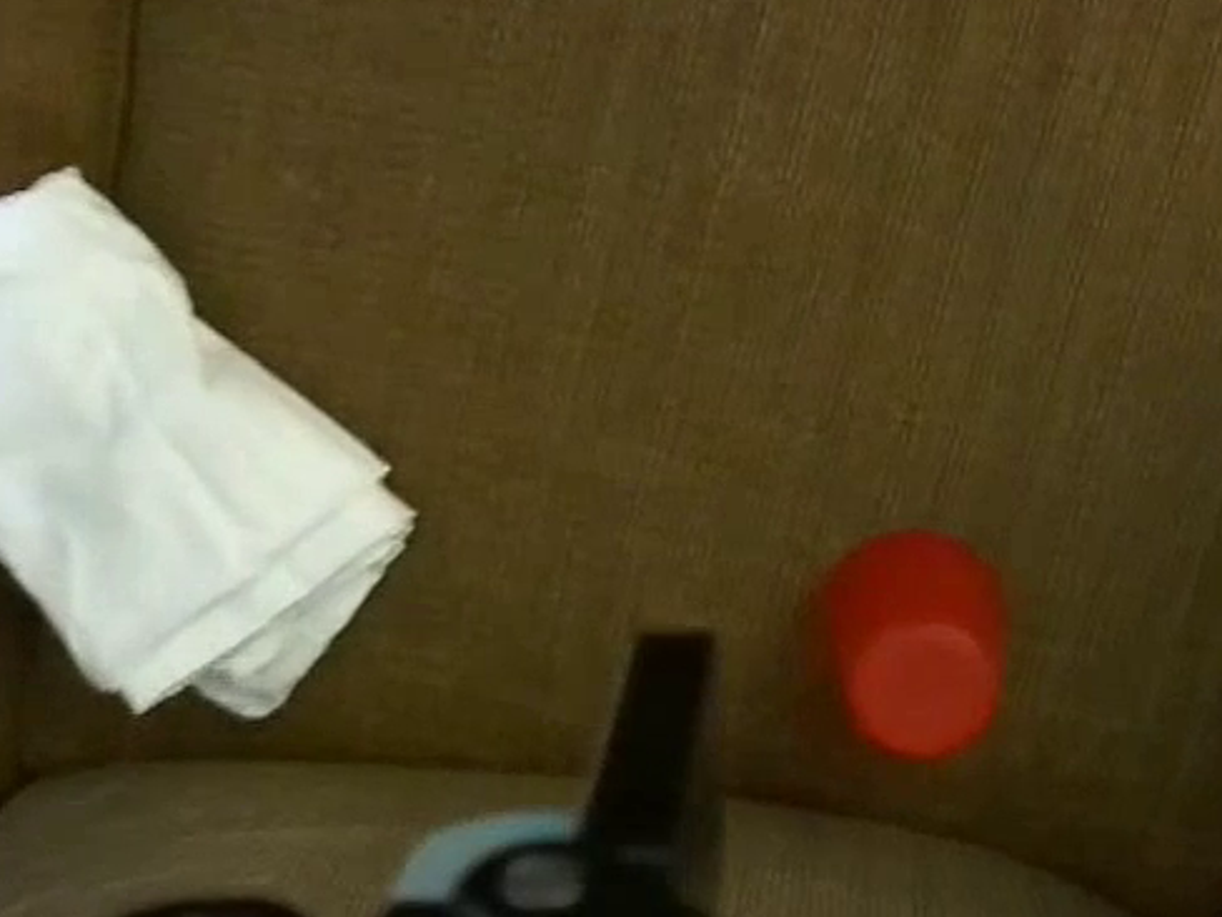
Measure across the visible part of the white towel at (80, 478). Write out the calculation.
True size ≈ 11.7 cm
Edge pixels: (1, 562), (216, 335)
Apparent size = √((216 − 1)² + (562 − 335)²) = 313 px
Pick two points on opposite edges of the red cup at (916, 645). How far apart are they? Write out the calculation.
True size ≈ 6.6 cm
Edge pixels: (834, 662), (1009, 627)
Apparent size = √((1009 − 834)² + (662 − 627)²) = 178 px
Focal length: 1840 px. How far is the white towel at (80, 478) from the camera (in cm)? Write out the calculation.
Depth = focal length × true size ÷ apparent size = 1840 × 11.7 ÷ 313 = 68.8 cm
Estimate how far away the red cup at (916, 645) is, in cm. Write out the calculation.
Depth = focal length × true size ÷ apparent size = 1840 × 6.6 ÷ 178 = 68.2 cm
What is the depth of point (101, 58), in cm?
70.9
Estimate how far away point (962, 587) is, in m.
0.71
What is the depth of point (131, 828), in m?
0.70
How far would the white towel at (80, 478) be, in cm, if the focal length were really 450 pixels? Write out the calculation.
Depth = focal length × true size ÷ apparent size = 450 × 11.7 ÷ 313 = 16.8 cm
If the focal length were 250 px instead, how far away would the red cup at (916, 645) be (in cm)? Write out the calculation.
Depth = focal length × true size ÷ apparent size = 250 × 6.6 ÷ 178 = 9.3 cm
